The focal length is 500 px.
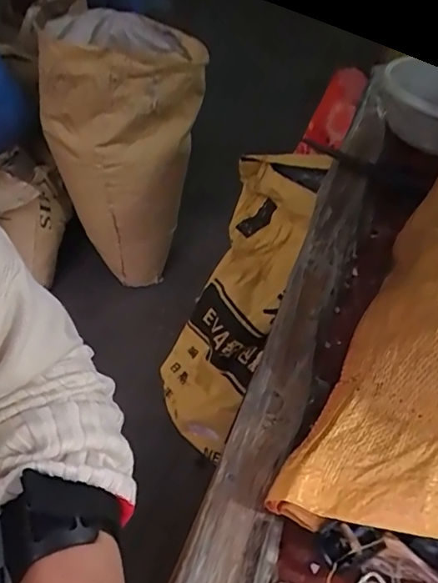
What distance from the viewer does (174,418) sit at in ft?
3.574

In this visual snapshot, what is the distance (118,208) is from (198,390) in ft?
1.921

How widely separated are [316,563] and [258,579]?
3.7 centimetres

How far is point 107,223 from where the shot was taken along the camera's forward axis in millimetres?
1399

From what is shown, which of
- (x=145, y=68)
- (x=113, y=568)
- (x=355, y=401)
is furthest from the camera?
(x=145, y=68)

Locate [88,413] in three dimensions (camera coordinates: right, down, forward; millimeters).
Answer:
(-69, 65, 268)

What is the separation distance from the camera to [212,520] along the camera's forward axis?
294 mm

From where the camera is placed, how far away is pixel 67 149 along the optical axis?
4.245ft

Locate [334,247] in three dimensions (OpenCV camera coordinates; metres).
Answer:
(0.111, -0.043, 0.486)

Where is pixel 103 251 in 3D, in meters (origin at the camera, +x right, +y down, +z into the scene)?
(-0.347, -0.120, 1.500)

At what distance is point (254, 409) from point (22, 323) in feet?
0.555

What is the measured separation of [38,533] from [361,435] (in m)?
0.180

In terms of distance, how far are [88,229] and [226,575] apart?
4.201 feet

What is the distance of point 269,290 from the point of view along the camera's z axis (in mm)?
962

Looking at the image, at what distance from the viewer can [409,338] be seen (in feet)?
1.023

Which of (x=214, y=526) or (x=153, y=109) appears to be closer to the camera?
(x=214, y=526)

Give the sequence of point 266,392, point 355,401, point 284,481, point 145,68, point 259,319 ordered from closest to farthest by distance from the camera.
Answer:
point 284,481 < point 355,401 < point 266,392 < point 259,319 < point 145,68

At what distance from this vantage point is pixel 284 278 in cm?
94.2

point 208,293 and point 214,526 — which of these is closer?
point 214,526

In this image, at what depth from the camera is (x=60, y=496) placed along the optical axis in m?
0.231

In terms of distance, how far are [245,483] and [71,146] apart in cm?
114.6

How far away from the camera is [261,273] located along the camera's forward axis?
3.198ft

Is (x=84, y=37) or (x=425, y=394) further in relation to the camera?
(x=84, y=37)
